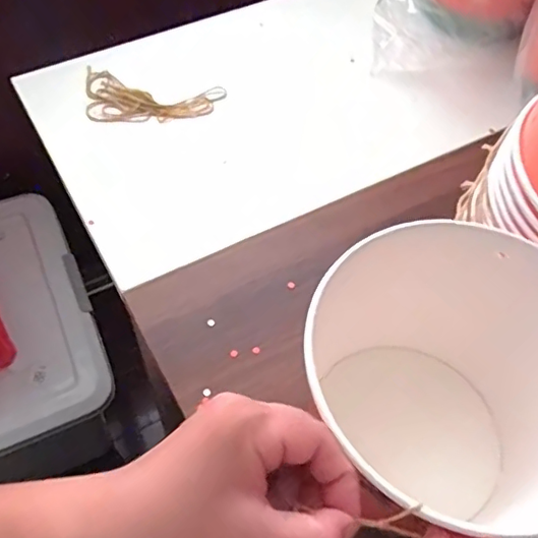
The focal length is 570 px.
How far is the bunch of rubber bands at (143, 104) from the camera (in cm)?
54.9
